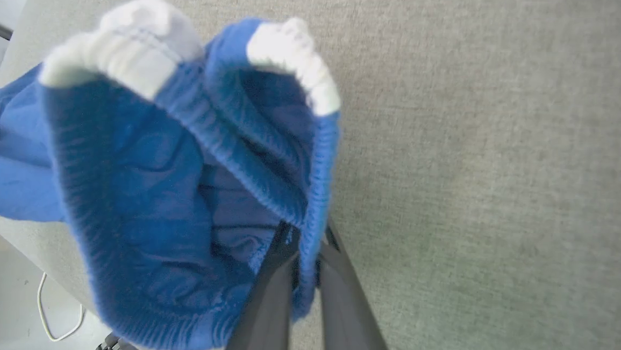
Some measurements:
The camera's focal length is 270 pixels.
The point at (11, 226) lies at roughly 28.7 cm from the camera.
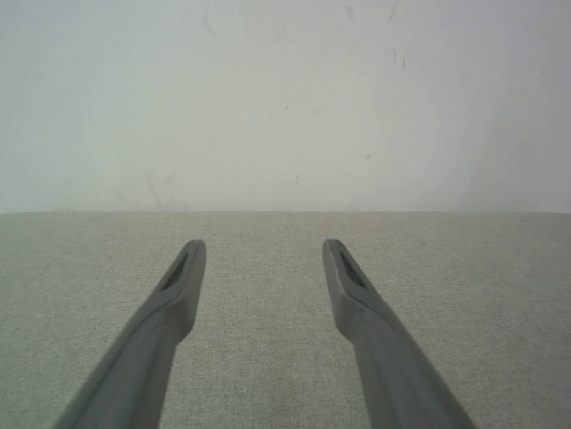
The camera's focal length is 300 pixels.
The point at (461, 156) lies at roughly 57.1 cm from the camera.
